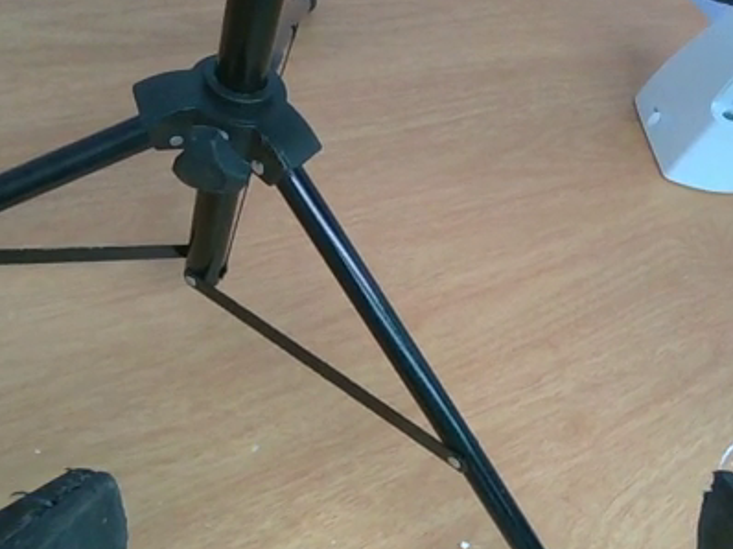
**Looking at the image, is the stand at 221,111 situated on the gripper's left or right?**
I'd say left.

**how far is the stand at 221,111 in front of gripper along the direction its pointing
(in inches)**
About 7.2 inches, forward only.

